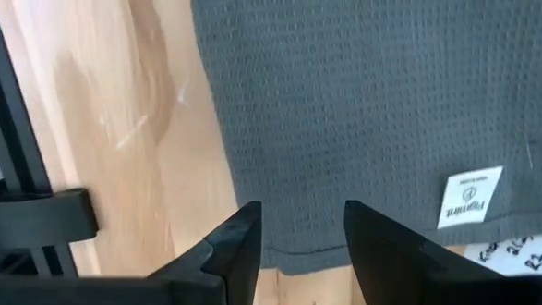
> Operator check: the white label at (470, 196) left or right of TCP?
right
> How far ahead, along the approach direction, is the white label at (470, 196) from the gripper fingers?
approx. 2.4 centimetres
